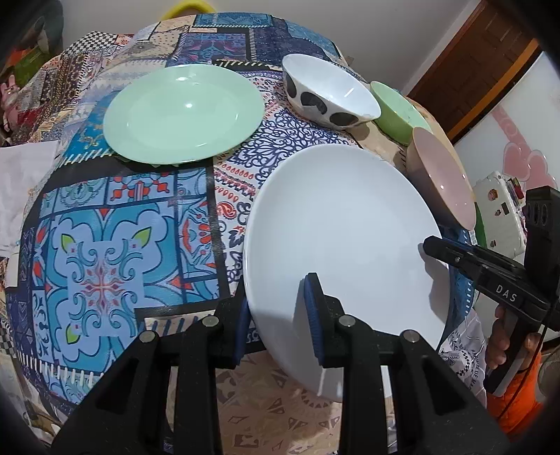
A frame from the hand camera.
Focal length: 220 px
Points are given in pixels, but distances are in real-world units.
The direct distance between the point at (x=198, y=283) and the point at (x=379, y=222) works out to 15.1 cm.
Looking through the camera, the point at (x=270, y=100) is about 23.2 cm away.
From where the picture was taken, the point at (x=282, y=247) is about 12.4 cm away.
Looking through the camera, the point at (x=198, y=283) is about 14.0 cm away.
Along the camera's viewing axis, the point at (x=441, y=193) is 26.7 cm out.
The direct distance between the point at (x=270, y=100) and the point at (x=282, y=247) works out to 19.8 cm.
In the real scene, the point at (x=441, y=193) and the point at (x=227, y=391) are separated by 36.6 cm, point to point.
